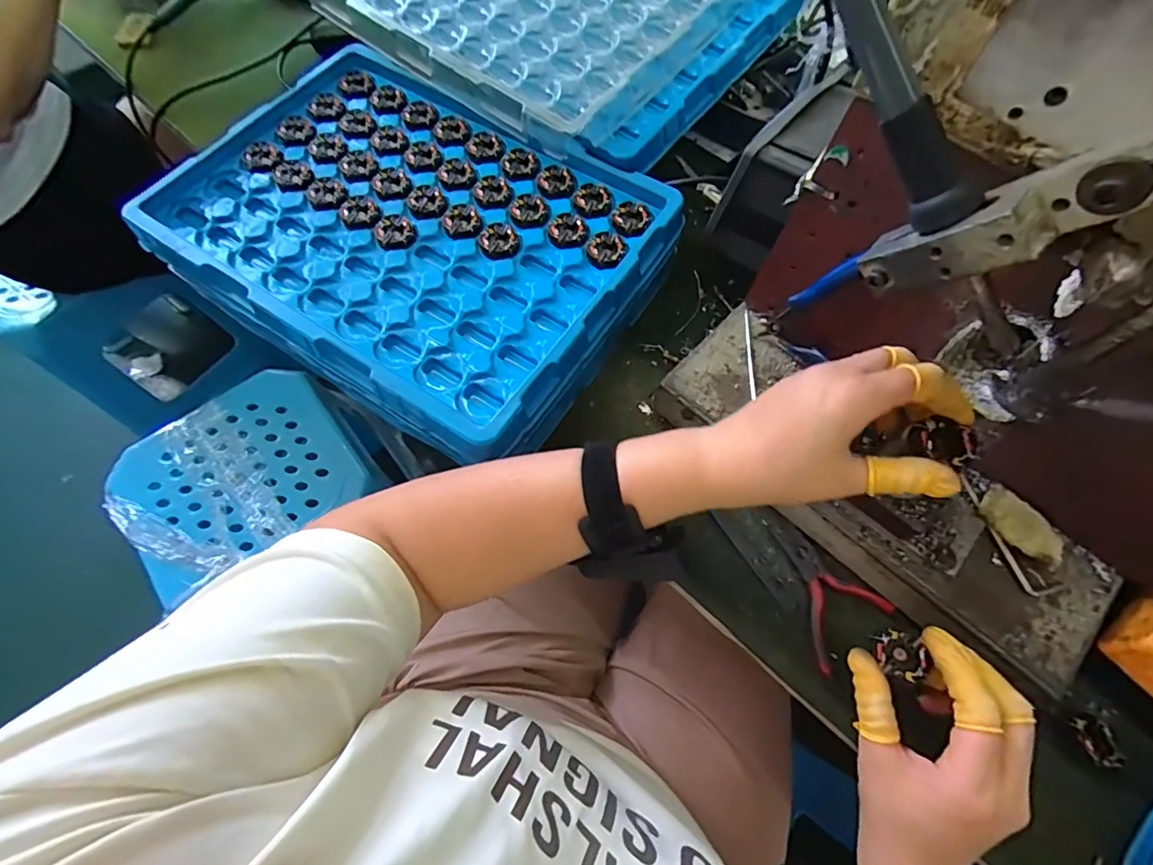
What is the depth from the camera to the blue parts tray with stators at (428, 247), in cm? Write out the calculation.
Opposite edges: (228, 128), (598, 372)
True size across the line of sight: about 37.3 cm
Size in pixels = sqrt((598 - 228)^2 + (372 - 128)^2) = 443 px
Focal length: about 520 px
Depth = focal length * true size / size in pixels = 520 * 37.3 / 443 = 43.8 cm
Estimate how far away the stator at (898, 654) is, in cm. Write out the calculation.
Opposite edges: (873, 657), (930, 657)
True size across the line of sight: about 3.3 cm
Size in pixels = 930 - 873 = 57 px
Depth = focal length * true size / size in pixels = 520 * 3.3 / 57 = 30.1 cm
